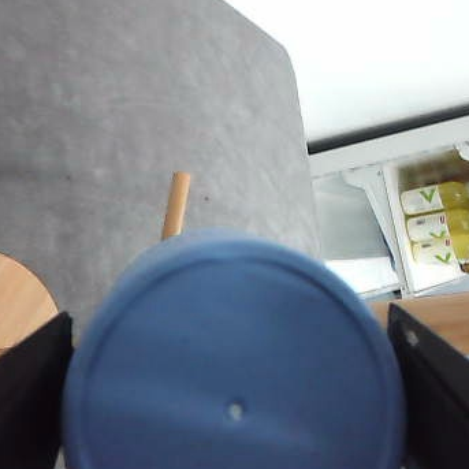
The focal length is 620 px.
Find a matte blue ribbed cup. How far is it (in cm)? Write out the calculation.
Pixel: (234, 379)
Opposite edges: (69, 369), (397, 369)
Apparent size = 397 - 69 = 328 px
Real size ~ 5.3 cm
Distance from the camera = focal length * real size / apparent size = 620 * 5.3 / 328 = 10.0 cm
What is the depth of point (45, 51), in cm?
51.6
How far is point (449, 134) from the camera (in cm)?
162.8
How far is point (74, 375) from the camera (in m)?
0.097
